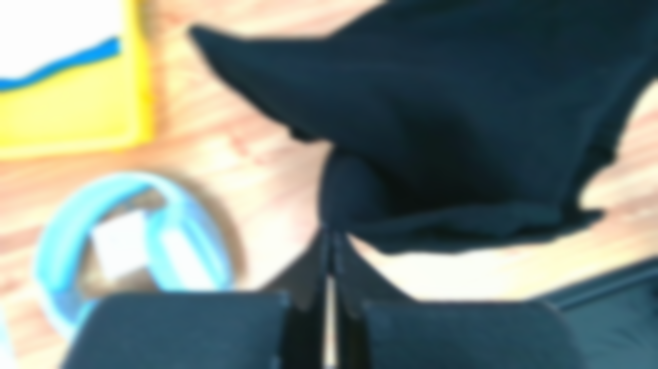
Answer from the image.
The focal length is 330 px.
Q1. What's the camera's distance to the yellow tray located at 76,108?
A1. 40cm

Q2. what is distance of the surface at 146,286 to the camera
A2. 39cm

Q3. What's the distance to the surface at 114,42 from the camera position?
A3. 40cm

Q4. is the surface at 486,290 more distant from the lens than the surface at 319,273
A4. yes

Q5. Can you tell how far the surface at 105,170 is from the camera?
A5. 40cm

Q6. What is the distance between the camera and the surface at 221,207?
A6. 40cm

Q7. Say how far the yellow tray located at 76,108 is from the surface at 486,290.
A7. 54cm

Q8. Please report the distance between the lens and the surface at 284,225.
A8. 40cm

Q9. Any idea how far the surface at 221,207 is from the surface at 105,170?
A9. 15cm

